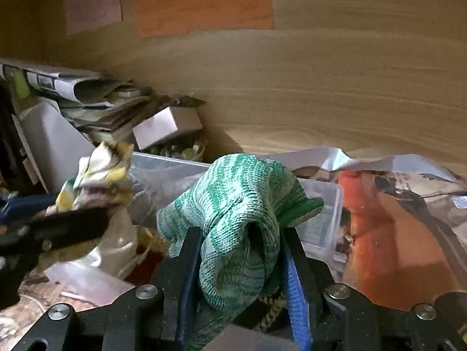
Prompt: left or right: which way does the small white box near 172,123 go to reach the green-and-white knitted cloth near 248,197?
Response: Right

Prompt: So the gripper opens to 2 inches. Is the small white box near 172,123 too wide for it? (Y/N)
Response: N

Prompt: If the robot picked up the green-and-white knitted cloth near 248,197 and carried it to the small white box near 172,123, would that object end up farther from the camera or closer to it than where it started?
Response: Farther

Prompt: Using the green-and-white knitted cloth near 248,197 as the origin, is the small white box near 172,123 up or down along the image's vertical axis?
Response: Up

